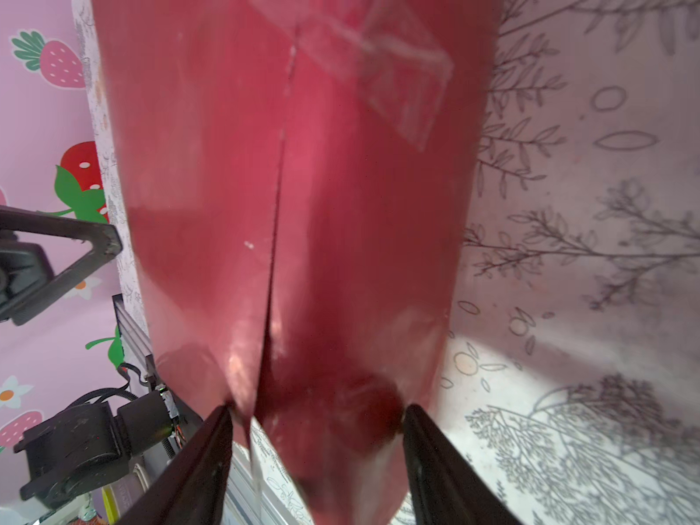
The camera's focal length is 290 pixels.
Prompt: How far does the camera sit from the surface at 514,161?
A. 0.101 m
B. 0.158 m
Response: A

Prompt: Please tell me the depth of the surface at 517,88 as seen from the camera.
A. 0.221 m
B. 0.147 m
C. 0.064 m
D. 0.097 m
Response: D

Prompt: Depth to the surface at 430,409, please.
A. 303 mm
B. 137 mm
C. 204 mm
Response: B

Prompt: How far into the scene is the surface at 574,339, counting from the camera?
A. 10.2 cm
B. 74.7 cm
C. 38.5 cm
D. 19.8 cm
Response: A

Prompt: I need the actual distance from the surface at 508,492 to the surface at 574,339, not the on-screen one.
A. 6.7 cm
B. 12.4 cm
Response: A

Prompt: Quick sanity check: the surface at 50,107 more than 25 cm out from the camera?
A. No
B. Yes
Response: B

